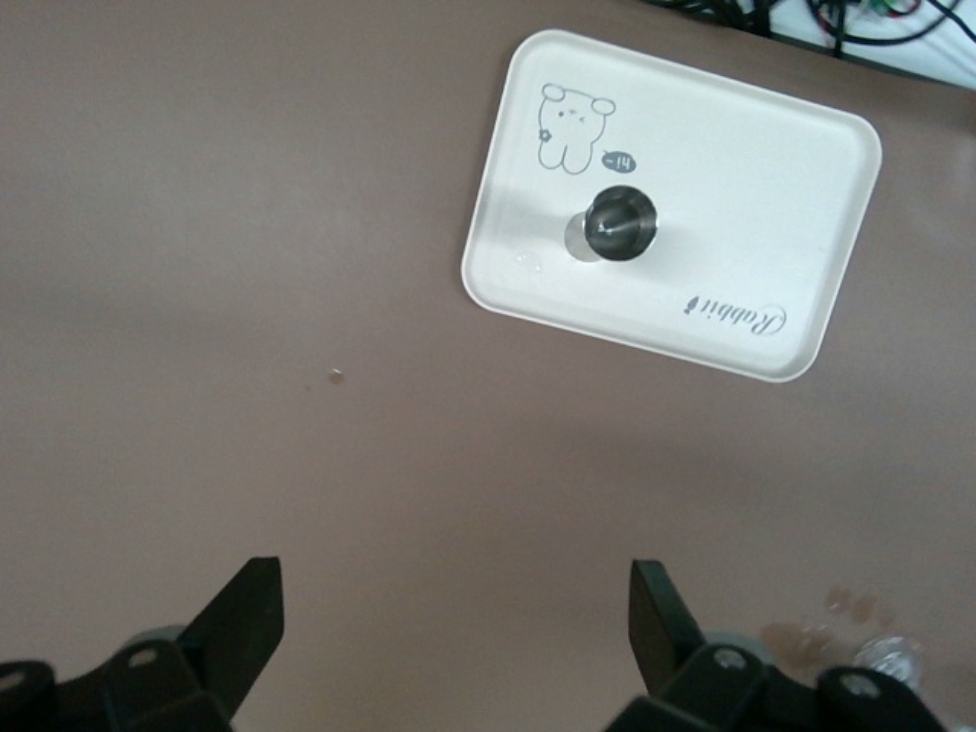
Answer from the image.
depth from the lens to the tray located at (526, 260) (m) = 0.488
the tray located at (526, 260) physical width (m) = 0.313
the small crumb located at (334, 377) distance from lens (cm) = 50.0
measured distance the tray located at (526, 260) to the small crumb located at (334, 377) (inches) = 7.4
